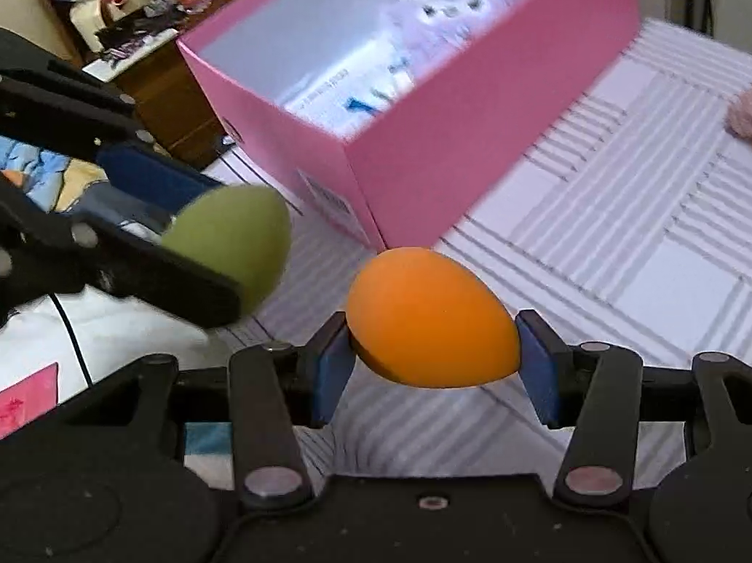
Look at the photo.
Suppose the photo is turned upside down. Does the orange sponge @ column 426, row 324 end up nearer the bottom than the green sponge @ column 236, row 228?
No

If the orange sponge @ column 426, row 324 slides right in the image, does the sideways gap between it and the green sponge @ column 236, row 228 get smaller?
No

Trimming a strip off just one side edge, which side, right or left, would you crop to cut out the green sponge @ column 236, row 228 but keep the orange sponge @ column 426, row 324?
Left

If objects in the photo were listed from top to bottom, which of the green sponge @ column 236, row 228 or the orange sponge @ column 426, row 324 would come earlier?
The green sponge

